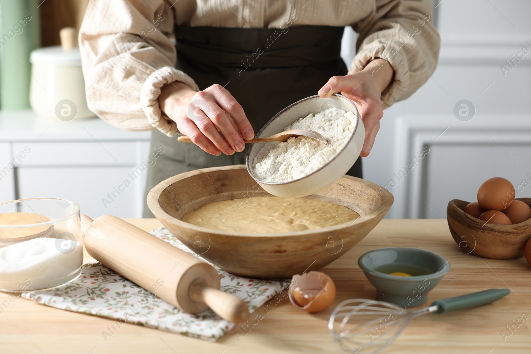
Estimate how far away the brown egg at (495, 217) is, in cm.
92.2
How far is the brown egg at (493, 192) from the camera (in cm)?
95.0
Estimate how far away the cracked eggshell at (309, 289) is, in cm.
73.4
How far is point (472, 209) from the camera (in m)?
0.974
